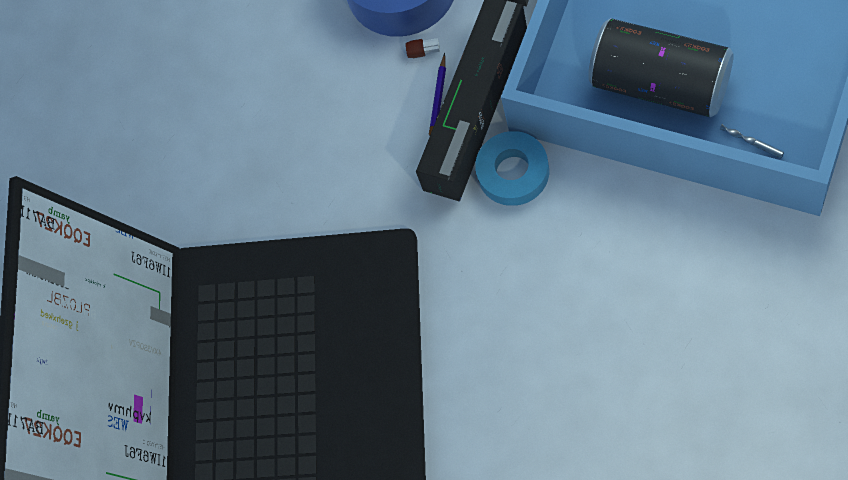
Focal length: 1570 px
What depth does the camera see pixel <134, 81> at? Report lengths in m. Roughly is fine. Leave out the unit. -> 1.6
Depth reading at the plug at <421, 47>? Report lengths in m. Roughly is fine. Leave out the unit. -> 1.5
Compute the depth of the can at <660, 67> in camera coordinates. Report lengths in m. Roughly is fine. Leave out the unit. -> 1.4
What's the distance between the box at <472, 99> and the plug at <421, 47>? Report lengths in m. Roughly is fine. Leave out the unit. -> 0.1
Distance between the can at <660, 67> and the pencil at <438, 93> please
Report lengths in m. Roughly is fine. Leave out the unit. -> 0.2
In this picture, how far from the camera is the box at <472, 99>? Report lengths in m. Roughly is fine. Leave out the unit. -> 1.5
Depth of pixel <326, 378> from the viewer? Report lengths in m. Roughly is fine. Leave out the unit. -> 1.4
